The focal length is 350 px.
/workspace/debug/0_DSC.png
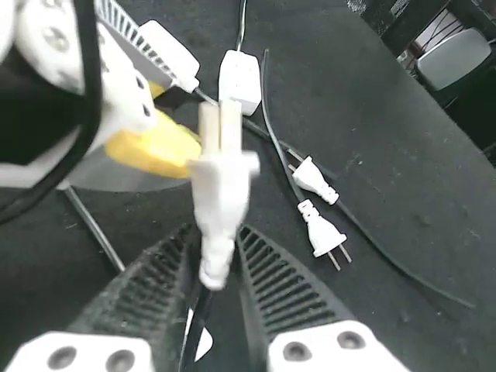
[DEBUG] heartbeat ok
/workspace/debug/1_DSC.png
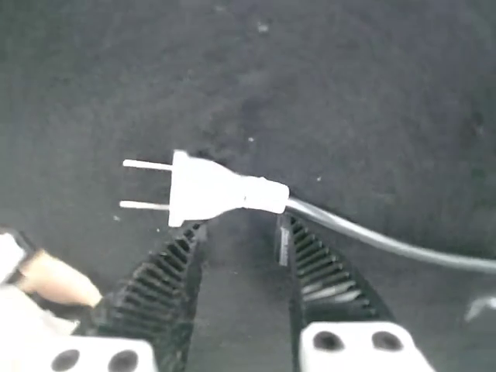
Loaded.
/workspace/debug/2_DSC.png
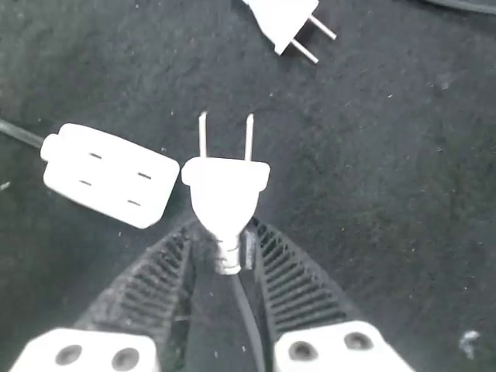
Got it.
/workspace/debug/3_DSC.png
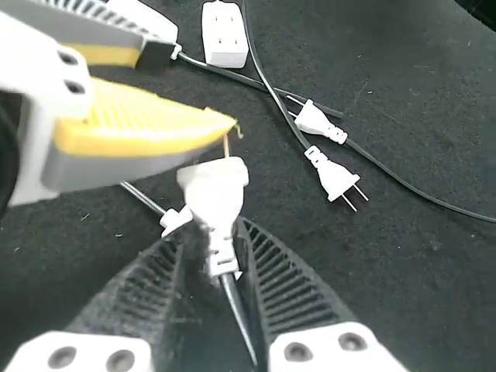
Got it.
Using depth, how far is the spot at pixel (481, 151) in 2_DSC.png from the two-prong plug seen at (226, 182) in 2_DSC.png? Looks like 133mm.
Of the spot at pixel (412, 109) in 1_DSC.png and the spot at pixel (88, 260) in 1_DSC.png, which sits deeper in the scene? Looks like the spot at pixel (88, 260) in 1_DSC.png.
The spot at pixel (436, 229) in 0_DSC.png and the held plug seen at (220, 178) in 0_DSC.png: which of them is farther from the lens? Looks like the spot at pixel (436, 229) in 0_DSC.png.
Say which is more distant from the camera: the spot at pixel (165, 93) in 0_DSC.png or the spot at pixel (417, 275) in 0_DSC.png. It would be the spot at pixel (417, 275) in 0_DSC.png.
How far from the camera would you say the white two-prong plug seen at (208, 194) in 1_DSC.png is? Approximately 110mm.
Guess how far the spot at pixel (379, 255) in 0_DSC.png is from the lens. About 267mm.
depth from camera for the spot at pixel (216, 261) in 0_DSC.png Approximately 108mm.
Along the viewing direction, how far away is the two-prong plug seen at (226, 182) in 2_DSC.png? I'd estimate 100mm.
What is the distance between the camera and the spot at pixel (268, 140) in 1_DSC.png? I'd say 109mm.
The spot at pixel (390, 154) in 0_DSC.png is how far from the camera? Approximately 327mm.
